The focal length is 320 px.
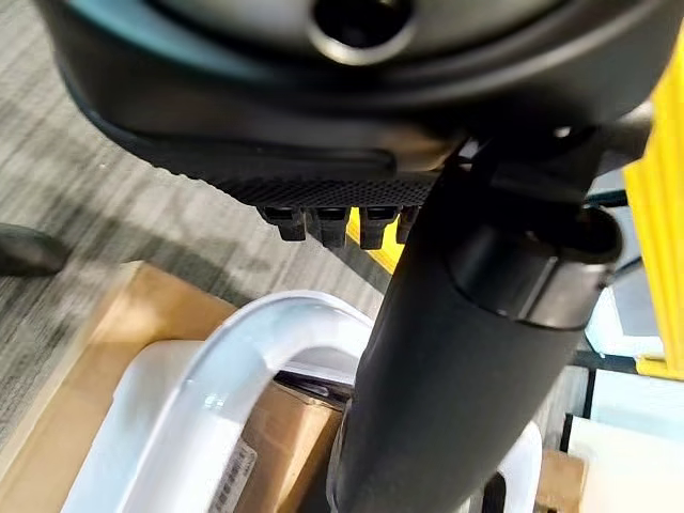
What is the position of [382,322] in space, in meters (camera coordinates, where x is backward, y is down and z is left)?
(-0.094, 0.015, -0.007)

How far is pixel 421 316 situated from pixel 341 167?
4.0 cm

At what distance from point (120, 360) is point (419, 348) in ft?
1.410

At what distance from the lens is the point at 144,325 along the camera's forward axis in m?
0.402

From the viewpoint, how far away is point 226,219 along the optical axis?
57.6 centimetres

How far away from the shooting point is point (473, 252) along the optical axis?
0.220 feet

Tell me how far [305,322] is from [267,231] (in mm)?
483

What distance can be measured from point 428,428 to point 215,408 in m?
0.118

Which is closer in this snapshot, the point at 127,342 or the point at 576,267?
the point at 576,267

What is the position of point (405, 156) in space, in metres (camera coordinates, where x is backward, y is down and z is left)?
(-0.061, -0.021, -0.009)

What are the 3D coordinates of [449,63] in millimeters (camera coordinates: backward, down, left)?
(-45, -29, -13)

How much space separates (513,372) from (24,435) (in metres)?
0.552

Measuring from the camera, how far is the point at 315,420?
10.80 inches

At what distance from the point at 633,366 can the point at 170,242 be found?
0.920m

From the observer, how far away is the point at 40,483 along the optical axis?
0.332 meters

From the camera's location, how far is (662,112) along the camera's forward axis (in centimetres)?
24.3

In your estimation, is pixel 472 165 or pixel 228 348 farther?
pixel 228 348

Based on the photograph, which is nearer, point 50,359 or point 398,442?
point 398,442

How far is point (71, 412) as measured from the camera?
14.22 inches

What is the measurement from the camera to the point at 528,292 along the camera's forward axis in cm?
6.6

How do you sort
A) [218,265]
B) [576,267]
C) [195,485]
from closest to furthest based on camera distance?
[576,267] → [195,485] → [218,265]

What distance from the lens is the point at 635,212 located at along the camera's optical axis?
13.47 inches

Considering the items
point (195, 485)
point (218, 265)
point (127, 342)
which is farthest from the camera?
point (218, 265)
